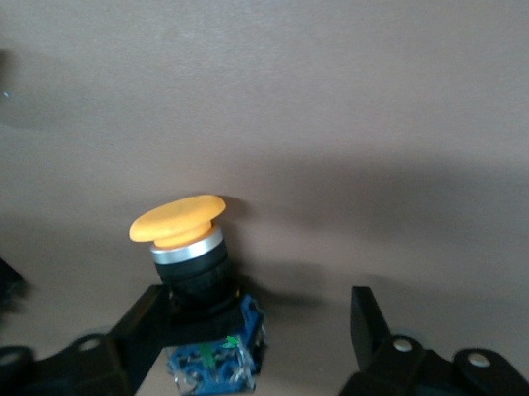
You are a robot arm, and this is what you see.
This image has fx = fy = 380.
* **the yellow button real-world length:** 1.5 in
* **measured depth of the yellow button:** 5.9 in
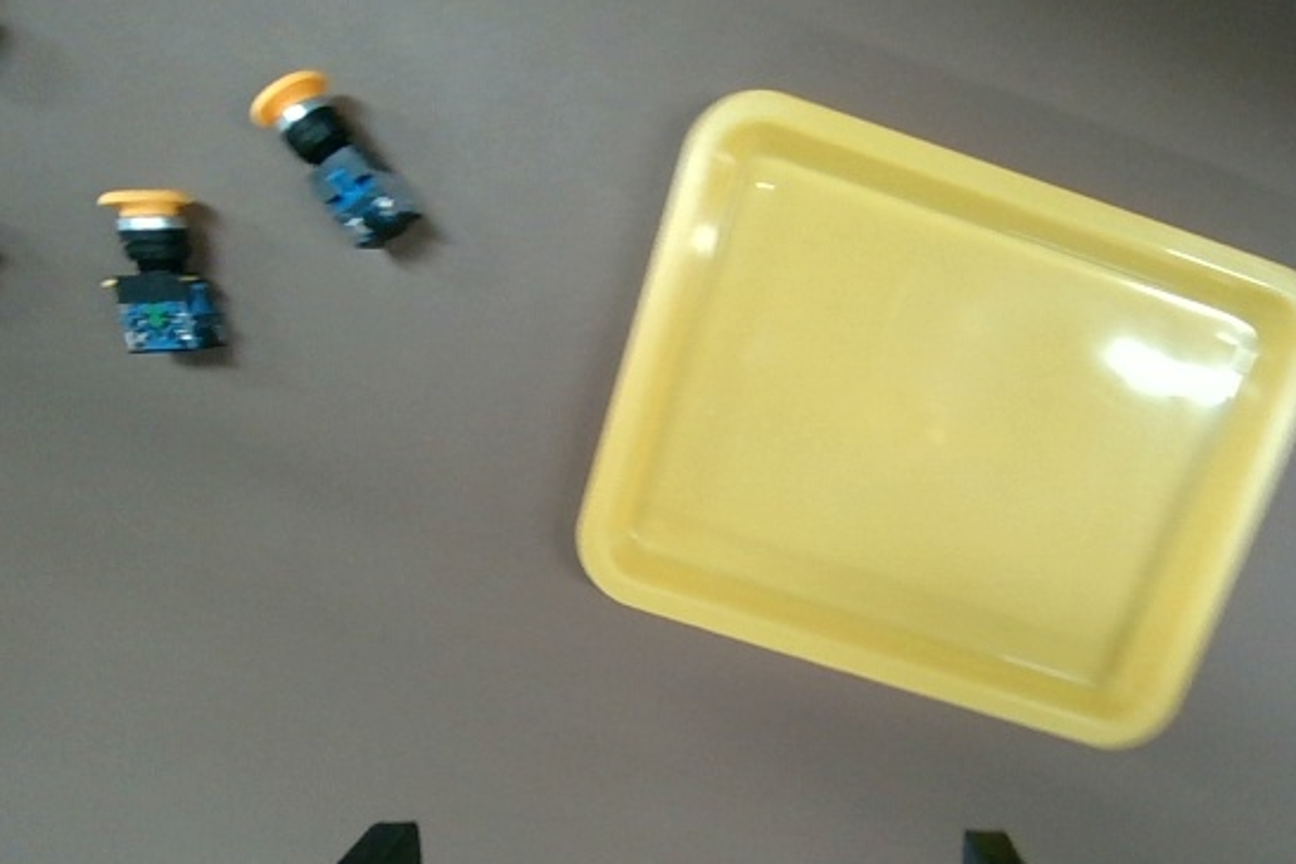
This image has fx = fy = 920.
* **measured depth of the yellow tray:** 19.4 in
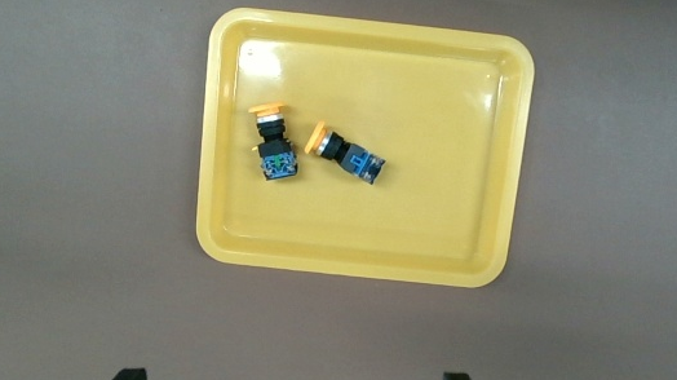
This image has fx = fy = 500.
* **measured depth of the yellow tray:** 21.4 in
